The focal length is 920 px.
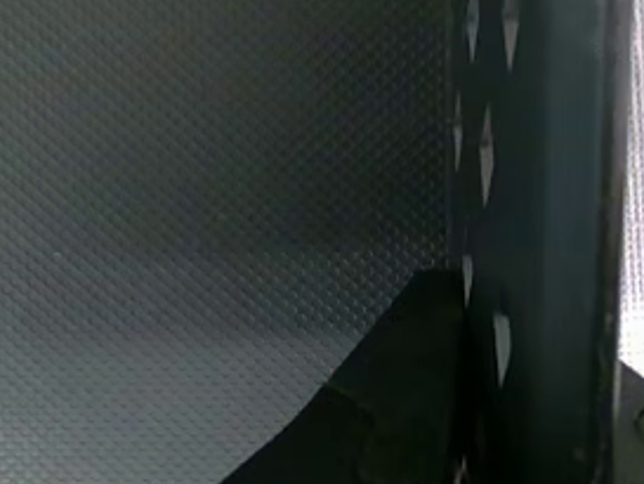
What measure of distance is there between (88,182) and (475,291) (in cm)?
5.1

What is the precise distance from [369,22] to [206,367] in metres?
0.05

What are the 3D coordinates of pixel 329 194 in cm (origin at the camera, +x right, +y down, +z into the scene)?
(0.1, -0.6, 11.2)

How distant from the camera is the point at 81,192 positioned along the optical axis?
11.5 cm

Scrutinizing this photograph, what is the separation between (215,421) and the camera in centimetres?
12.0

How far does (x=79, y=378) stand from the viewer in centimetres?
12.0

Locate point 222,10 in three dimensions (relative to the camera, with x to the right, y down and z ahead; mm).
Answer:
(-12, -28, 109)

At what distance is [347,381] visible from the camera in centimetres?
7.6

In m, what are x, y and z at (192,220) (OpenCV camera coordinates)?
(-0.016, -0.003, 0.114)

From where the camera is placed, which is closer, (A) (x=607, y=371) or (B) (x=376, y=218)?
(A) (x=607, y=371)

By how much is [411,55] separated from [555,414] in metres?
0.06

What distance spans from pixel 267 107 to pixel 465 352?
40 millimetres

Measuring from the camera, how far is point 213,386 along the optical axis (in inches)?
4.69

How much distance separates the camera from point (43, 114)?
0.371 ft

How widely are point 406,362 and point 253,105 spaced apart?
0.04 m

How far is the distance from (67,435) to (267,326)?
3.0 cm

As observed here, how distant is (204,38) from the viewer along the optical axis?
110mm

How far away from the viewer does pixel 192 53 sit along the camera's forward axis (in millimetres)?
110

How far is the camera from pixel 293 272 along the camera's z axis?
11.5 centimetres

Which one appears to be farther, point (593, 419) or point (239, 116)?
point (239, 116)
